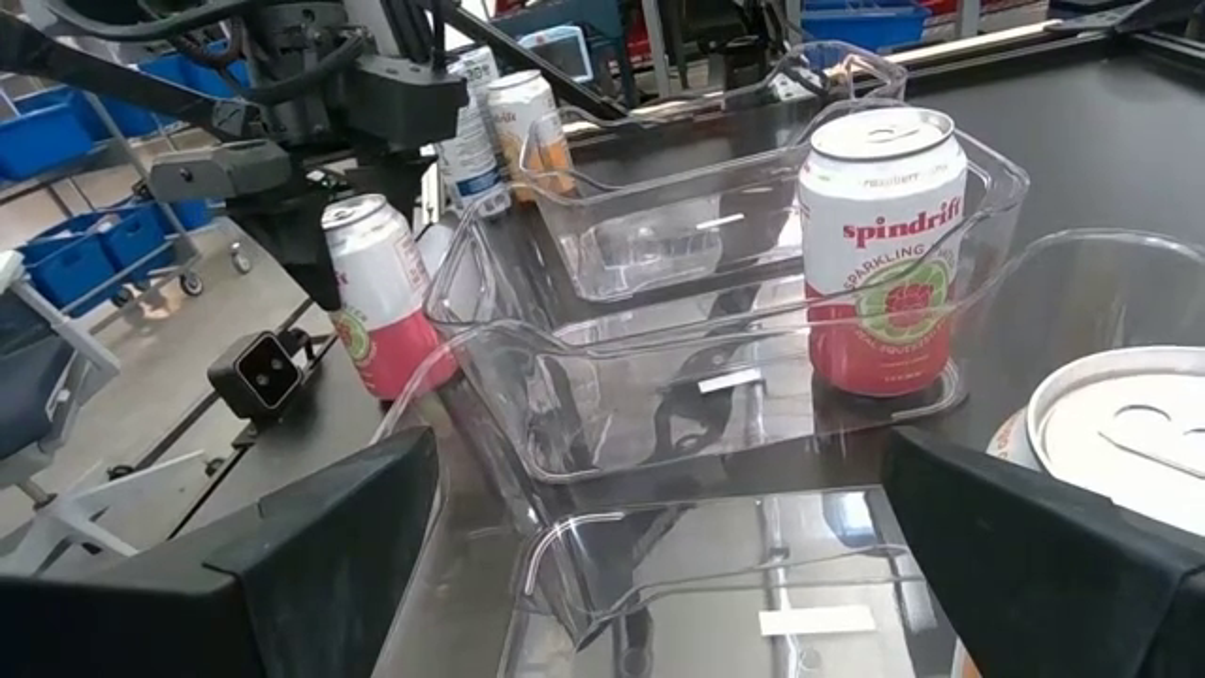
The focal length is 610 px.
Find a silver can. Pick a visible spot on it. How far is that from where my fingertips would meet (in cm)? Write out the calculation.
Where the fingertips would meet: at (663, 447), depth ≈ 10.9 cm
Silver can: at (885, 166), depth ≈ 23.5 cm
Ahead = object depth - fingertip depth = 23.5 - 10.9 = 12.6 cm
Right of the fingertips ≈ 9.9 cm
Down from the fingertips ≈ -8.7 cm
Straight-line distance = √(ahead² + right² + down²) = √(12.6² + 9.9² + (-8.7)²) = 18.2 cm
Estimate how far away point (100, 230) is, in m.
2.495
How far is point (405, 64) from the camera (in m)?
0.327
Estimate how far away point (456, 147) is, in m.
0.582
